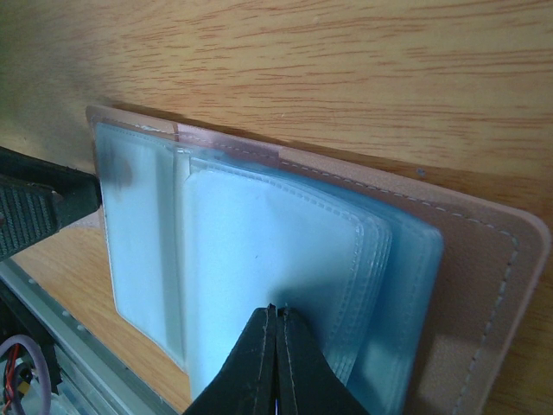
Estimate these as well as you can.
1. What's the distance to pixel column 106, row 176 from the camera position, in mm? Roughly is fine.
139 mm
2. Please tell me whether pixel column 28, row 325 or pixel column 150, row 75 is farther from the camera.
pixel column 28, row 325
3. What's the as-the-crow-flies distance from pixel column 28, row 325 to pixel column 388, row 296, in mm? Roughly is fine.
357 mm
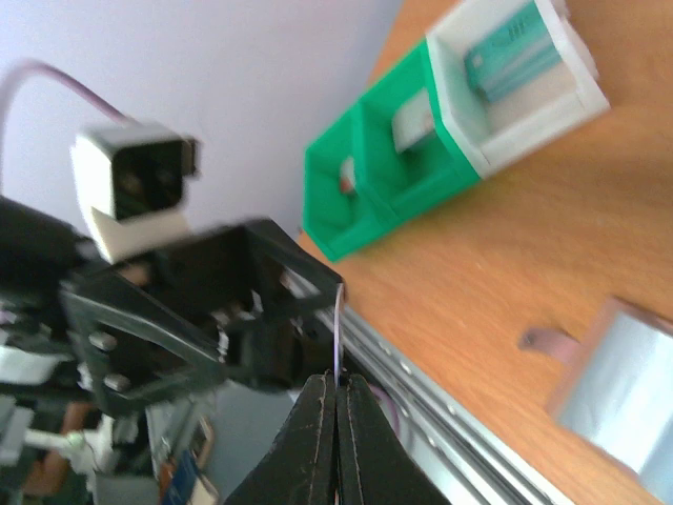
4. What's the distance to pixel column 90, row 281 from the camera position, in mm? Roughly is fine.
179 mm
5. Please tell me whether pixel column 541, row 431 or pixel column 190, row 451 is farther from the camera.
pixel column 190, row 451
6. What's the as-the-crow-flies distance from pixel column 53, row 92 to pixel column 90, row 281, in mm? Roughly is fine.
528 mm
